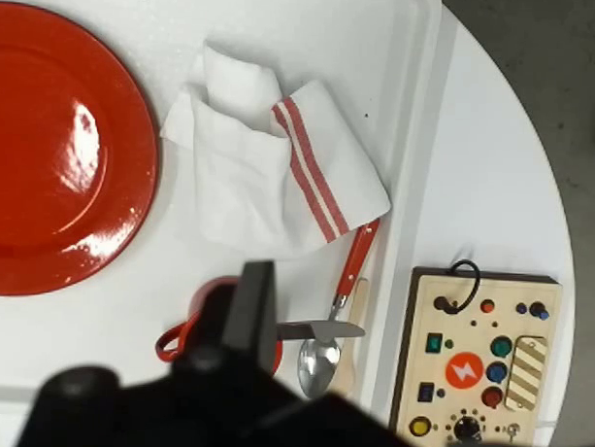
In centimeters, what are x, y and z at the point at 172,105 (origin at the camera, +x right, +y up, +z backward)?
(-11.3, 10.8, -65.1)

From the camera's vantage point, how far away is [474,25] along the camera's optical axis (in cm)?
132.4

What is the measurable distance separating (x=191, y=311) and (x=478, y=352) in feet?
0.922

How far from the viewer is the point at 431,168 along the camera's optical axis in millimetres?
672

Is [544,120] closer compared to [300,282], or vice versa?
[300,282]

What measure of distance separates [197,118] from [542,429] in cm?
48.2

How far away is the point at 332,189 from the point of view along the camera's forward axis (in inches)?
24.62

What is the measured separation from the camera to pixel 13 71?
0.620m

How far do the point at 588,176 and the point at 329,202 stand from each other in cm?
98.0

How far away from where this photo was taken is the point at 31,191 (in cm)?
65.2

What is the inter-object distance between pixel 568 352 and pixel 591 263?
81.5 centimetres

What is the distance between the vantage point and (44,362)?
0.703 meters

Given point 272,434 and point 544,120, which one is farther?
point 544,120

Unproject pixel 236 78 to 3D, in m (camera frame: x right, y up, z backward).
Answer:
(-0.051, 0.123, -0.603)

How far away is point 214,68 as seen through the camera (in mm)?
611

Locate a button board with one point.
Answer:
(477, 355)

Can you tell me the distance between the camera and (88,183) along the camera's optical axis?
0.654 m
